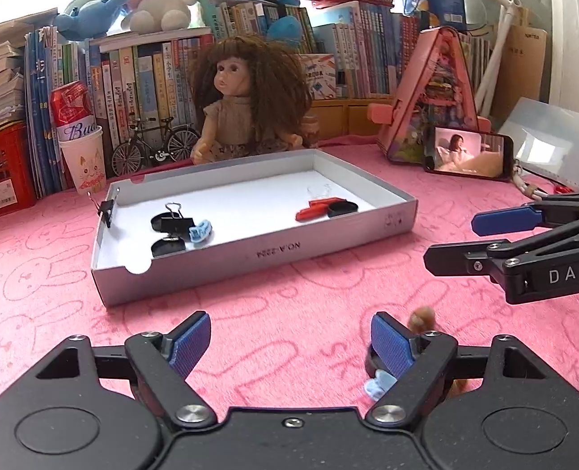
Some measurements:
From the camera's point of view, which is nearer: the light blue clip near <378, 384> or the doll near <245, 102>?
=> The light blue clip
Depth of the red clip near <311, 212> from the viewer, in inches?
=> Approx. 14.0 inches
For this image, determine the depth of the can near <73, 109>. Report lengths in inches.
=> Approx. 15.6 inches
